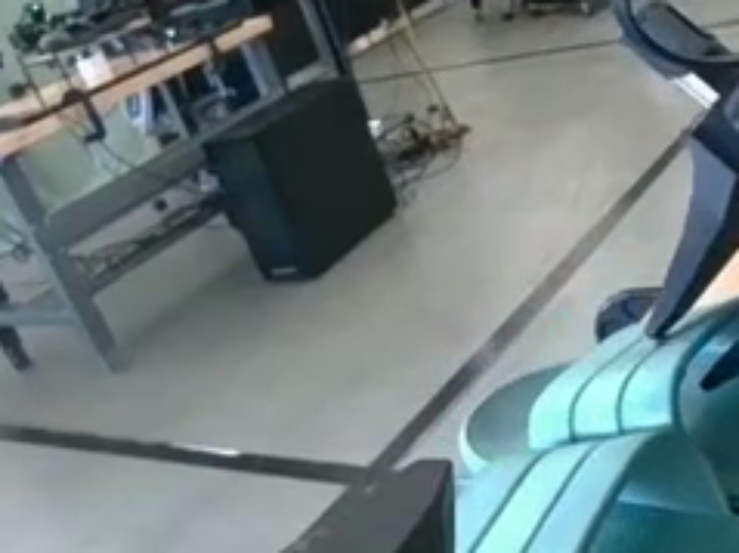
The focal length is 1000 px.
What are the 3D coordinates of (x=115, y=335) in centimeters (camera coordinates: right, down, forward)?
(-92.0, 22.9, 400.2)

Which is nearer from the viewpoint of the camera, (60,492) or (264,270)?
(60,492)

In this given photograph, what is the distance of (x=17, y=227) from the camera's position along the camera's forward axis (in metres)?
3.720

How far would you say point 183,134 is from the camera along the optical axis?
3.979 metres

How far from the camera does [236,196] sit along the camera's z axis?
3.825 m

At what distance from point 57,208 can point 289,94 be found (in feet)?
3.031

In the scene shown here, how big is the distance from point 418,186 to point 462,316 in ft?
4.560

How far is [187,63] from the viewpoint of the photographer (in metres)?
3.820

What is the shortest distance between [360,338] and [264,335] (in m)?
0.432

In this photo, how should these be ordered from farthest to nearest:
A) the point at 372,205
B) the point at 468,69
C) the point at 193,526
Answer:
the point at 468,69 > the point at 372,205 > the point at 193,526

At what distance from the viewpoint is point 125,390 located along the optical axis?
3.498 m

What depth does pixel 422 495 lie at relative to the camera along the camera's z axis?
93mm

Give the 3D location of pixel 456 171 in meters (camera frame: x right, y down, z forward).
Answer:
(0.390, -0.456, 4.431)

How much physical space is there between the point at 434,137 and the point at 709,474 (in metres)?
4.500

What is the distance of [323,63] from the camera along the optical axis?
4.561m

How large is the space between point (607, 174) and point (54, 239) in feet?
6.531

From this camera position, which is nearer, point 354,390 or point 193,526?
point 193,526

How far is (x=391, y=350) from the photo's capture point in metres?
3.094

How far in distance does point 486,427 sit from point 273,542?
205.6cm

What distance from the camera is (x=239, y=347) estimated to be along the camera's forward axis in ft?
11.460

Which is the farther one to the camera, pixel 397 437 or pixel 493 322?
pixel 493 322

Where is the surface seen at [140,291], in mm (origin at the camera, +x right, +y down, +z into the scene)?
(-898, 72, 4334)

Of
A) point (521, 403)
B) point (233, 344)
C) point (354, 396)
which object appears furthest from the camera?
point (233, 344)
